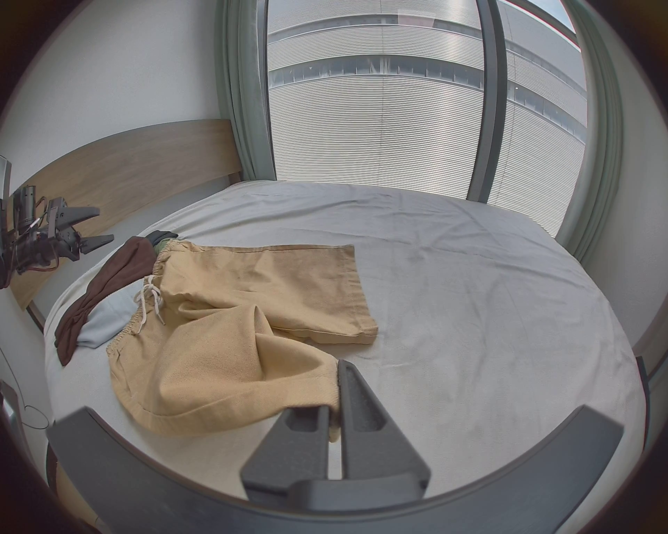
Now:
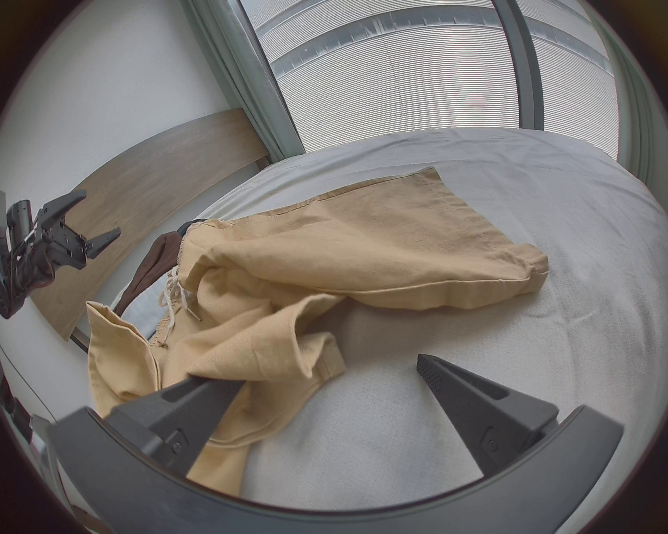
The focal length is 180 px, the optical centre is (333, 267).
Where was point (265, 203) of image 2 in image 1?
[229, 235]
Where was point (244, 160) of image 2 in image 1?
[217, 171]
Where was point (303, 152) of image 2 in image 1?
[273, 178]
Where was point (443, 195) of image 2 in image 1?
[349, 271]
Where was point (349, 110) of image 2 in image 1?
[323, 153]
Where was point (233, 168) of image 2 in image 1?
[206, 178]
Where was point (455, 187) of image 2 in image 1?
[361, 265]
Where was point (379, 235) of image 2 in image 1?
[296, 295]
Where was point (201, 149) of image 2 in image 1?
[182, 152]
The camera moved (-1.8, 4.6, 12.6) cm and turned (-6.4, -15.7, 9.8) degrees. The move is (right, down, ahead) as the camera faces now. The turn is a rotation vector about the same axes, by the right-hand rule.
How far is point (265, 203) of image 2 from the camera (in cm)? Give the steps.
In image 1: (229, 235)
Lens distortion: too large to triangulate
Depth by eye ≈ 40.8 cm
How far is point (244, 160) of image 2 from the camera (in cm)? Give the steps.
In image 1: (217, 171)
Lens distortion: too large to triangulate
Depth by eye ≈ 92.8 cm
